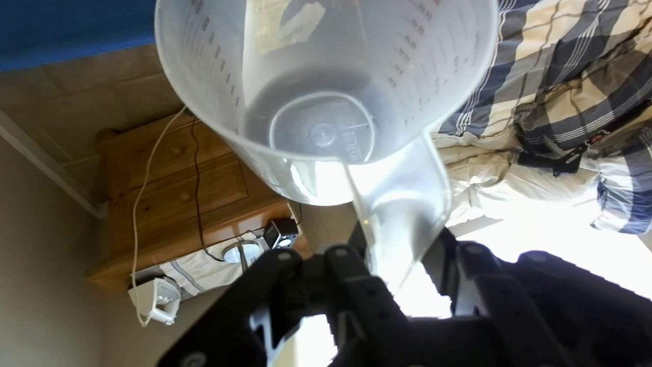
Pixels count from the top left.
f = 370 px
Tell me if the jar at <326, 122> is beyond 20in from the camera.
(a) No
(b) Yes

(a)

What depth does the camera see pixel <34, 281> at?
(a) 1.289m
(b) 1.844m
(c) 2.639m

(a)

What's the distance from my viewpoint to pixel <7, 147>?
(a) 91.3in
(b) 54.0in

(b)

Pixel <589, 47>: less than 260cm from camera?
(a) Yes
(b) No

(a)

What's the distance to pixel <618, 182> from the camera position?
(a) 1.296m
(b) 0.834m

(a)

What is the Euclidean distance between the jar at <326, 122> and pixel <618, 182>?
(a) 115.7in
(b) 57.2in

(b)

